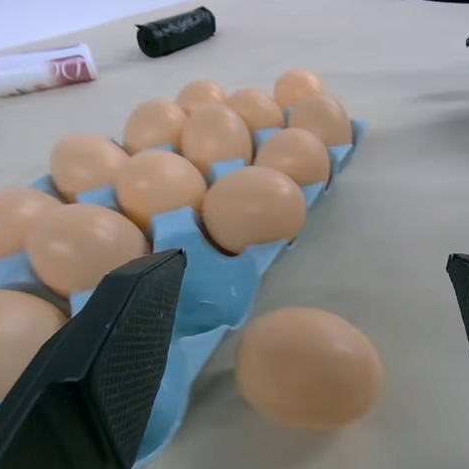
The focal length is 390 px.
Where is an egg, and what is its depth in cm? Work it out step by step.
Position in the image: (309, 367)
Opposite edges: (235, 357), (382, 378)
Size in pixels = √((382 − 235)² + (378 − 357)²) = 148 px
Real size ≈ 4.9 cm
Depth = focal length × real size ÷ size in pixels = 390 × 4.9 ÷ 148 = 12.9 cm
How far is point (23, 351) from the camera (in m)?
0.129
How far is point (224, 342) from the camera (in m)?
0.169
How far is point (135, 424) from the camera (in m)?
0.070
